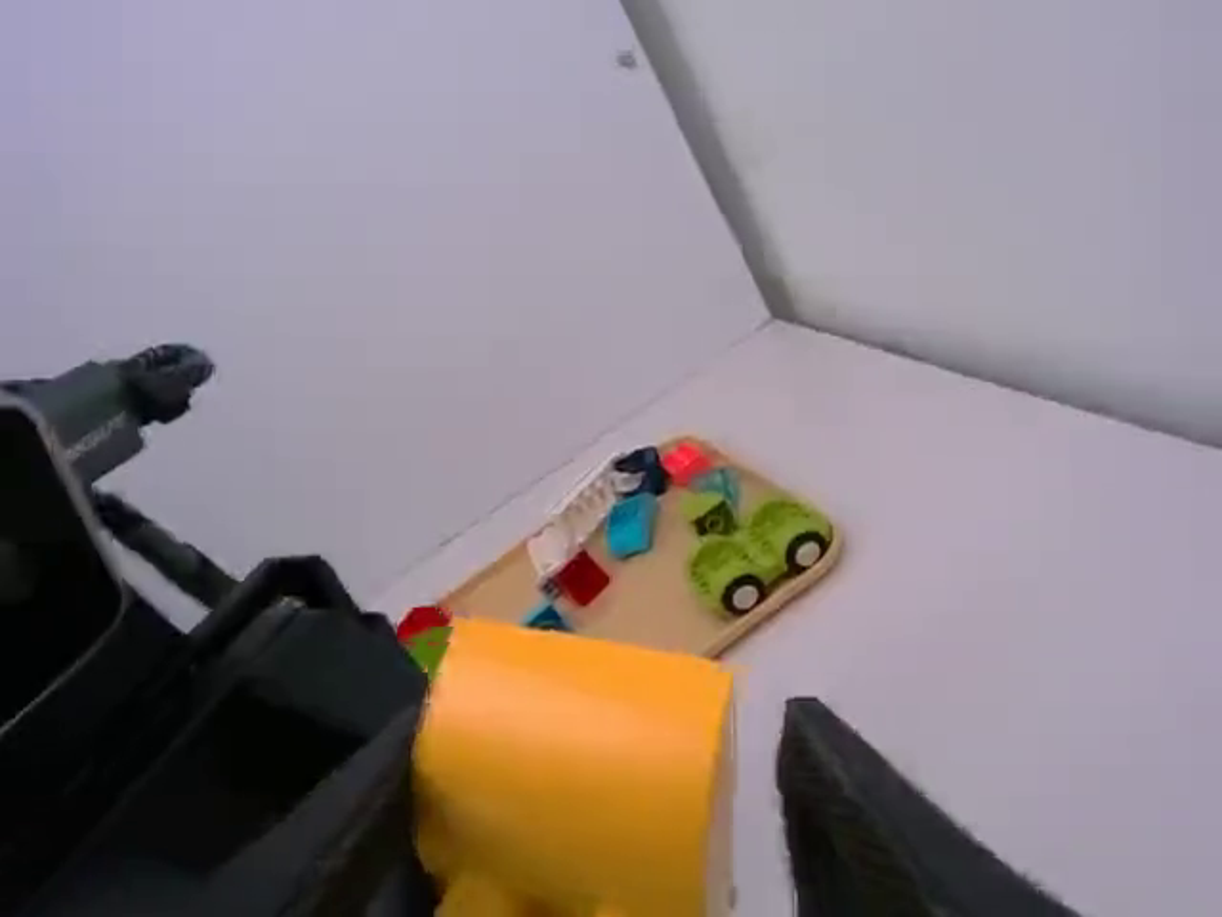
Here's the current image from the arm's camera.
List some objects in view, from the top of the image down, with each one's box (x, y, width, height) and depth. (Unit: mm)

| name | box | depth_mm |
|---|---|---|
| wooden tray | [443, 437, 399, 220] | 538 |
| red toy block | [661, 441, 51, 44] | 639 |
| dark blue toy piece | [613, 447, 57, 50] | 648 |
| blue toy block | [689, 468, 52, 44] | 581 |
| blue toy block | [605, 491, 54, 69] | 598 |
| green toy block | [682, 491, 55, 46] | 541 |
| green toy car | [689, 499, 143, 118] | 474 |
| red toy block | [552, 550, 57, 56] | 575 |
| blue toy block | [523, 600, 50, 32] | 544 |

